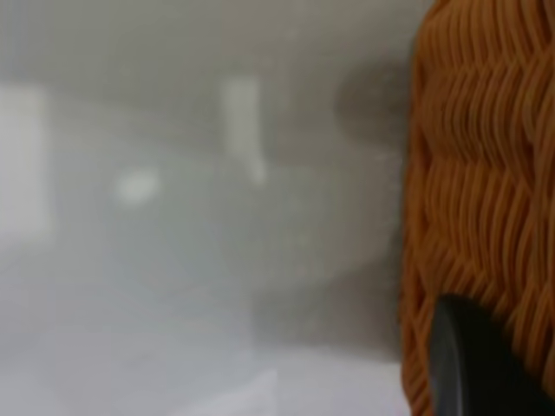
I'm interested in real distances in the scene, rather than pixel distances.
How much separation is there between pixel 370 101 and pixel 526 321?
93 mm

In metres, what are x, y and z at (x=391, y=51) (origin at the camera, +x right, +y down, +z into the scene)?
(0.034, -0.052, 0.169)

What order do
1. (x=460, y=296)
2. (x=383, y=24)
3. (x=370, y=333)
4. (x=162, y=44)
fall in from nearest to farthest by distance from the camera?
(x=460, y=296), (x=162, y=44), (x=383, y=24), (x=370, y=333)

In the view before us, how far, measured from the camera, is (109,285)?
0.15 m

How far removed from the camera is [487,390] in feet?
0.28

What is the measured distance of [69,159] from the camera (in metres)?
0.14

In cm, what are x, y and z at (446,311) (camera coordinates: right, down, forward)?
(3.5, 2.1, 11.6)

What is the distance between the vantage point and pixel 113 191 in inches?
5.86

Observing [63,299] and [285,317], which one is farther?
[285,317]

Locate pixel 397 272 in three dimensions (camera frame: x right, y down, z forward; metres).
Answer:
(0.040, 0.020, 0.185)

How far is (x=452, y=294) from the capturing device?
12.7cm

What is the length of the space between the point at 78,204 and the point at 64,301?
28mm

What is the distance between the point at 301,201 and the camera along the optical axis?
16.9 cm

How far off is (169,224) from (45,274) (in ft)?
0.12

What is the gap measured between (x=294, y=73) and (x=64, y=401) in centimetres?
11.8

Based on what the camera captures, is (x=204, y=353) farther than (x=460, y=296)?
Yes

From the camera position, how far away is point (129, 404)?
163mm

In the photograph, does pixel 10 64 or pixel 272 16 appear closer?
pixel 10 64

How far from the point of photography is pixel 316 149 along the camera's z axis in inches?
6.57

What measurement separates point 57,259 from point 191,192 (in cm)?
4.1

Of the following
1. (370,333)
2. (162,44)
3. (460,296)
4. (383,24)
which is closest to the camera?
(460,296)

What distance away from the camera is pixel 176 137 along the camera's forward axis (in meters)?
0.15

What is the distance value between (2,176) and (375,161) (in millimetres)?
109
